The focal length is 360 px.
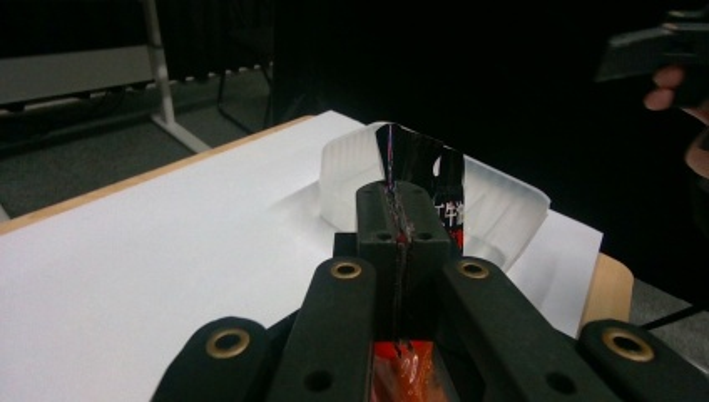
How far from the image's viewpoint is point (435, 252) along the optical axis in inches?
2.93

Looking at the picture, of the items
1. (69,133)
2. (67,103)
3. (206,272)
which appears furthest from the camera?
(67,103)

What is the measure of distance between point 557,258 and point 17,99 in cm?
176.9

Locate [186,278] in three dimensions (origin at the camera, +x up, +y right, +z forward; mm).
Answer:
(-75, -162, 348)

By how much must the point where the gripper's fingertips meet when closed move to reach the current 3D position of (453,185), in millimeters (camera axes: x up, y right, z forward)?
(13, 27, 21)

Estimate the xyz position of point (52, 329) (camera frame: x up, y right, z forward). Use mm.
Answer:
(-103, -244, 290)

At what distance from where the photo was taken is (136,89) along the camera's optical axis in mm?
1998

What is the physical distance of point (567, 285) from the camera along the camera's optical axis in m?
0.416

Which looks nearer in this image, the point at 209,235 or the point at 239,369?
the point at 239,369

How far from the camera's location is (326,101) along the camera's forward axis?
133.1 centimetres

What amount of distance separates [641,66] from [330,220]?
0.316 meters

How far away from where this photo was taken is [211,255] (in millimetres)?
377

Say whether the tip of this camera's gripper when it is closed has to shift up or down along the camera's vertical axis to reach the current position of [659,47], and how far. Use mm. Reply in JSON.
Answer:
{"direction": "up", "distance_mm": 95}

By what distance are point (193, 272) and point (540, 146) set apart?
0.908 metres

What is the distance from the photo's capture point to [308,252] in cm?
40.1

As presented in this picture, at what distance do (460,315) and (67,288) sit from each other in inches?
15.01

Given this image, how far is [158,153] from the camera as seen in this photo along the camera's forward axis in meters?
1.600

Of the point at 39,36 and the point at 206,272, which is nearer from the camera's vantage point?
the point at 206,272

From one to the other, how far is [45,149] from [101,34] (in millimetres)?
581

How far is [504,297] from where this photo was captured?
63 millimetres

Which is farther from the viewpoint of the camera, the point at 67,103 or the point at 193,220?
the point at 67,103

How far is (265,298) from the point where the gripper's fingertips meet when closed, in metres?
0.264

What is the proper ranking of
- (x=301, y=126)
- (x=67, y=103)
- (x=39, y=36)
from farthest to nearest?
(x=67, y=103) > (x=39, y=36) > (x=301, y=126)

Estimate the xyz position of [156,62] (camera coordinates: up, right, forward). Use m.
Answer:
(0.603, -0.865, 1.572)

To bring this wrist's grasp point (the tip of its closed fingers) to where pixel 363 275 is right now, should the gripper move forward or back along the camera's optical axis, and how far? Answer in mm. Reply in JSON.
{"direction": "back", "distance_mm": 45}

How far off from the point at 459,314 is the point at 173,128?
1.908 m

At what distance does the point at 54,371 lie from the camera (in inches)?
10.49
